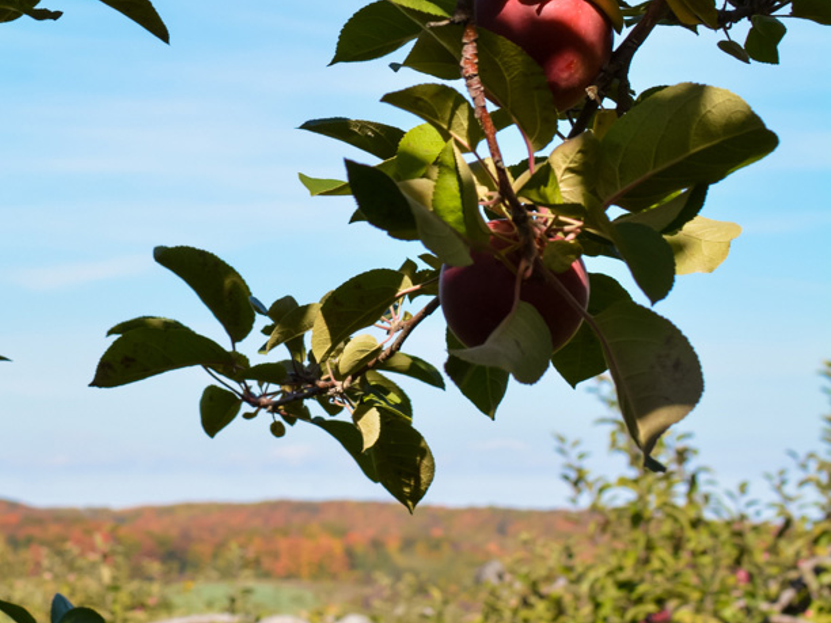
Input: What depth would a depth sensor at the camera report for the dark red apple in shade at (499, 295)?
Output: roughly 34.0 inches
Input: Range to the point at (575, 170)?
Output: roughly 33.3 inches
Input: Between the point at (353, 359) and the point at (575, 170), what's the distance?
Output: roughly 8.9 inches
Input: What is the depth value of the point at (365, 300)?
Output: roughly 39.7 inches
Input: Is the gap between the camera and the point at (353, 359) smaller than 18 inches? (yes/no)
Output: no
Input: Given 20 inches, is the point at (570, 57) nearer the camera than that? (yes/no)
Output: no
